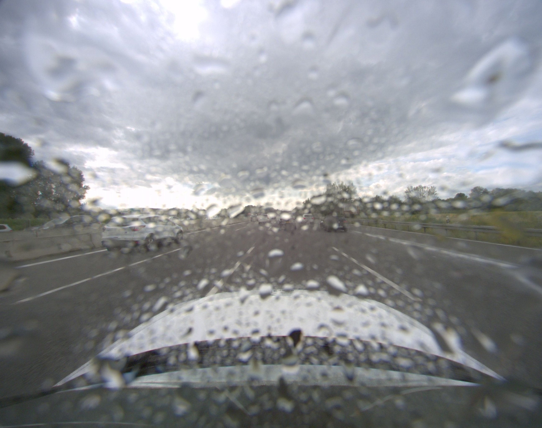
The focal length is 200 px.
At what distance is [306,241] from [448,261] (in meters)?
6.18

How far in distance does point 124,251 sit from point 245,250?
4547 mm

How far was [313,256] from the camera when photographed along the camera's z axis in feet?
23.5

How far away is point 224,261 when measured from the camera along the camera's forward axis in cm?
684

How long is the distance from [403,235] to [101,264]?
15.4 m

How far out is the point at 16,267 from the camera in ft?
21.1

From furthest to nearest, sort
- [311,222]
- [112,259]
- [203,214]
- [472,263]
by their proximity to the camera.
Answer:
[203,214] → [311,222] → [112,259] → [472,263]

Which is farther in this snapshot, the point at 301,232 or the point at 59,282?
the point at 301,232

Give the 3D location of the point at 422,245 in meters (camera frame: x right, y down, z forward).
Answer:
(6.42, 1.42, 8.80)

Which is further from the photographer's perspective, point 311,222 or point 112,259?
point 311,222

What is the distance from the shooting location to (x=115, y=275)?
541 cm

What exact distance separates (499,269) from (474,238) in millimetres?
7998

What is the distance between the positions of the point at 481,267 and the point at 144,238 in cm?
1162

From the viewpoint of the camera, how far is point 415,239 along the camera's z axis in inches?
436

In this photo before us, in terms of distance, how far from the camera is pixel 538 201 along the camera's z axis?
79.7 meters

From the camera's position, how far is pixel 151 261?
24.0 ft

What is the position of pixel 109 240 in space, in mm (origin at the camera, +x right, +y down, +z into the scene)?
(-5709, 954, 7001)

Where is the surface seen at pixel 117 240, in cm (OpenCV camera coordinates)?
(-584, 101, 753)

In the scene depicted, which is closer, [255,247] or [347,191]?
[255,247]

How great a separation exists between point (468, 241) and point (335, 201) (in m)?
42.3

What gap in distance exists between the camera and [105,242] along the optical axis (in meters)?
6.87

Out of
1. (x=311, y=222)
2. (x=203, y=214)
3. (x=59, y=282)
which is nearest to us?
(x=59, y=282)

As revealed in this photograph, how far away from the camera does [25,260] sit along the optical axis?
753 cm
